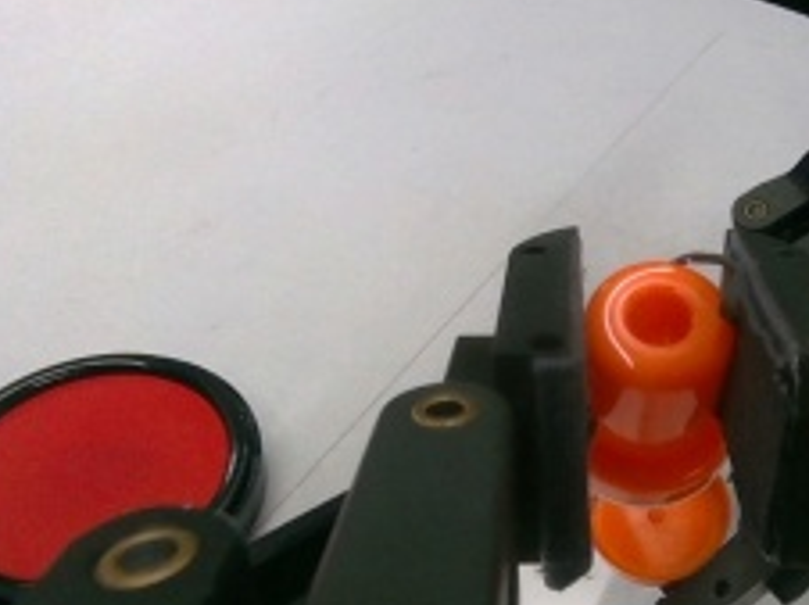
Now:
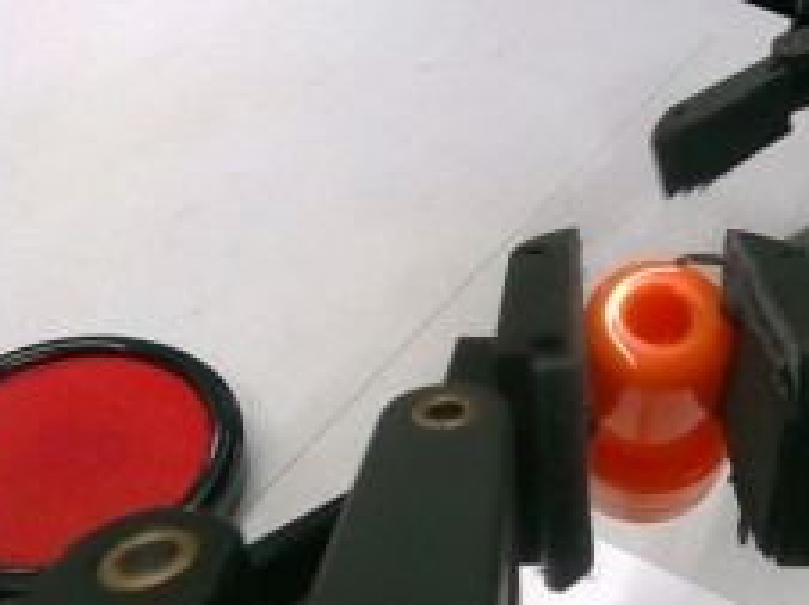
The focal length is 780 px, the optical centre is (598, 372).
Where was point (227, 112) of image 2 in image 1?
[239, 126]
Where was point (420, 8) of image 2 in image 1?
[427, 15]
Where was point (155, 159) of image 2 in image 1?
[170, 175]
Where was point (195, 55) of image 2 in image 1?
[206, 70]
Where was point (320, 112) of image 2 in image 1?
[329, 124]
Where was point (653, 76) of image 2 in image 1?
[659, 77]
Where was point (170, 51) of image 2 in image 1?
[182, 67]
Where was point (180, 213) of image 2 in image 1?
[195, 228]
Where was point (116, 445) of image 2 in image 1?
[138, 462]
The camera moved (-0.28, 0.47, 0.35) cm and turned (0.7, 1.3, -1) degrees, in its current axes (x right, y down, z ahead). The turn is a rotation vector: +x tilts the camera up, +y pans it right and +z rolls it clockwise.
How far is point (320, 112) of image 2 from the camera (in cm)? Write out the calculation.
In image 1: (329, 124)
Lens distortion: small
With the camera's turn undone = (329, 124) rotated by (-0.7, -1.3, 1) degrees = (314, 128)
Shift in y = 128 - 112 = 16 px
Pixels from centre = 128 - 372 = -244 px
Depth = (focal length * move down - pixels from centre * move ahead) / shift = (780 * 0.47 - (-244) * 0.35) / 16 = (366.6 - (-85.4)) / 16 = 452 / 16 = 28.2 cm
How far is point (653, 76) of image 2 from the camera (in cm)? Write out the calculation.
In image 1: (659, 77)
Lens distortion: small
With the camera's turn undone = (659, 77) rotated by (-0.7, -1.3, 1) degrees = (646, 89)
Shift in y = 89 - 76 = 13 px
Pixels from centre = 89 - 372 = -283 px
Depth = (focal length * move down - pixels from centre * move ahead) / shift = (780 * 0.47 - (-283) * 0.35) / 13 = (366.6 - (-99.05)) / 13 = 465.65 / 13 = 35.8 cm
